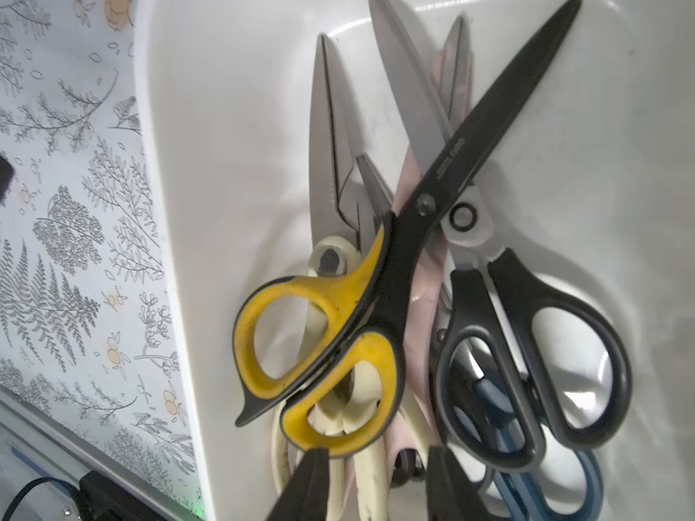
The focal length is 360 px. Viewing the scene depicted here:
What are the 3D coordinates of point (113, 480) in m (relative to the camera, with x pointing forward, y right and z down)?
(0.318, -0.193, 0.171)

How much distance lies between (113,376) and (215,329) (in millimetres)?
197

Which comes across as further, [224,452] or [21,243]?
[21,243]

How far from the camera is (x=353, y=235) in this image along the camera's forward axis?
0.146 m

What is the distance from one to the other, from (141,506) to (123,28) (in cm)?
31.8

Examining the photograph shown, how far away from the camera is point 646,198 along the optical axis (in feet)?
0.377

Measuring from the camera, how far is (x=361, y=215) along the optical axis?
0.481ft

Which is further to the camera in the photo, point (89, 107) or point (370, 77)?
point (89, 107)

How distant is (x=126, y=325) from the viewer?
264 mm

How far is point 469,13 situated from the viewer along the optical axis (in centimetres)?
12.6

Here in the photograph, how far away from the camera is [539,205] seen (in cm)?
13.1

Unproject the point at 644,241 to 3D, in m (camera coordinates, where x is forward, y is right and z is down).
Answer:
(0.118, 0.104, -0.006)

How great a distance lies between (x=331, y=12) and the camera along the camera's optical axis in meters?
0.141

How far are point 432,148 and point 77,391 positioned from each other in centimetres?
34.2

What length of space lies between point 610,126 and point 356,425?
0.439 ft

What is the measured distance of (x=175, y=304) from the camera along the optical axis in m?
0.131

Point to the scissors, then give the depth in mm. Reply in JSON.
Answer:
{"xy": [424, 206], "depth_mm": 123}

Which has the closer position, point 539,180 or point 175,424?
point 539,180
